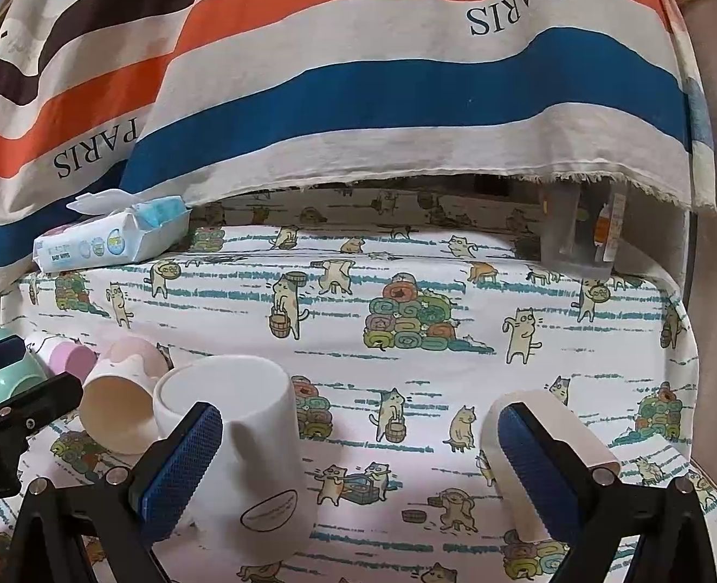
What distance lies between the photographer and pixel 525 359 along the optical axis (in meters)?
0.262

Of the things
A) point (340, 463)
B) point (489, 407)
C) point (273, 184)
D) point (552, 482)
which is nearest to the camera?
point (552, 482)

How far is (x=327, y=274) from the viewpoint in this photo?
0.260 m

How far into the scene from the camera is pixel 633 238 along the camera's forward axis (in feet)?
0.974

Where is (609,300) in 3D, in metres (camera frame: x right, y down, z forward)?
(0.231, 0.005, 0.243)

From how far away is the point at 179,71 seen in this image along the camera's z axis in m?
0.267

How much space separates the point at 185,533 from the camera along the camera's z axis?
15.4 cm

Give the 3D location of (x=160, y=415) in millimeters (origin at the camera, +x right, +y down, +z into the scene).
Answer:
(-91, 56, 126)

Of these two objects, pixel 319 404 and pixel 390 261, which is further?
pixel 319 404

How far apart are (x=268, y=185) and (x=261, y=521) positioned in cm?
28.2

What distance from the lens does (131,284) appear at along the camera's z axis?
280 millimetres

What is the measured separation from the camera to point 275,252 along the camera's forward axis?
32.1 centimetres

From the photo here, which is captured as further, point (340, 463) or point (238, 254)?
point (238, 254)

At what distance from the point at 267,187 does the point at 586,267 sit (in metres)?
0.303

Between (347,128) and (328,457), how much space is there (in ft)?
0.916

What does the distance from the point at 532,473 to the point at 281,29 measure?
1.249 ft

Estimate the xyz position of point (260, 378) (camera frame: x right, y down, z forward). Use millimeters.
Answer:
(-50, 44, 161)

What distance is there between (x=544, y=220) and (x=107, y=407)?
42.5cm

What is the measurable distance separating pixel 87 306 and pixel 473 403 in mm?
433

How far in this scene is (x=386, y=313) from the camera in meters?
0.263

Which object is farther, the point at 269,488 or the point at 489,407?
the point at 489,407

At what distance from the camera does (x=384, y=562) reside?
149mm

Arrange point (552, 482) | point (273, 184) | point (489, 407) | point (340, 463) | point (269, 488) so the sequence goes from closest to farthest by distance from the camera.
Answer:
point (552, 482) → point (269, 488) → point (340, 463) → point (489, 407) → point (273, 184)
